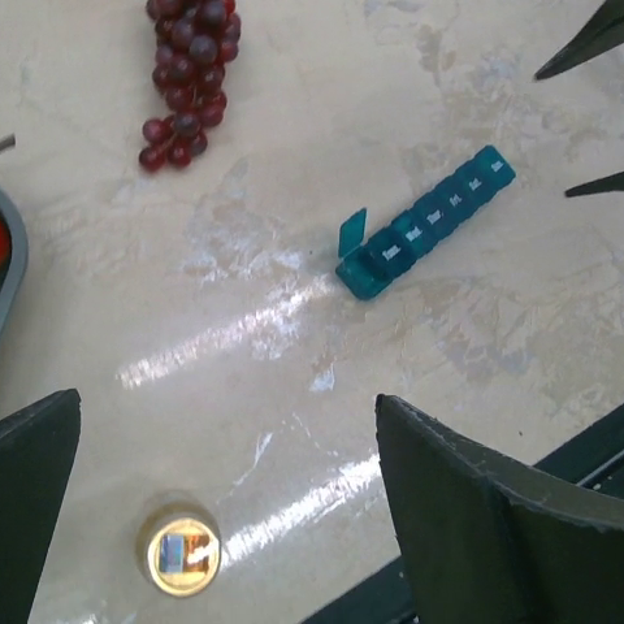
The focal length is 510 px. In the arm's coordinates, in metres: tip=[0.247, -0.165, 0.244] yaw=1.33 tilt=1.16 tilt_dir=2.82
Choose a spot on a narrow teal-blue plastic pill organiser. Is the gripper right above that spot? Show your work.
Narrow teal-blue plastic pill organiser: pixel (371, 265)
Going straight down, the gripper lands at: (182, 446)
Offset right in the image ≈ 0.146 m
Offset up in the image ≈ 0.142 m
Image right, in the arm's axes = (cos(yaw), sin(yaw)) = (cos(1.33), sin(1.33)) = (0.238, 0.971)
Image up, in the arm's axes = (-sin(yaw), cos(yaw)) = (-0.971, 0.238)
Move = offset right * image right + offset up * image up = 0.146 * (0.238, 0.971) + 0.142 * (-0.971, 0.238) = (-0.103, 0.176) m
Target = tip + move = (0.247, -0.165) + (-0.103, 0.176) = (0.144, 0.011) m
Length of the move = sqrt((-0.103)^2 + 0.176^2) = 0.204 m
Lined up (within 0.02 m)? 0.204 >= 0.02, so no
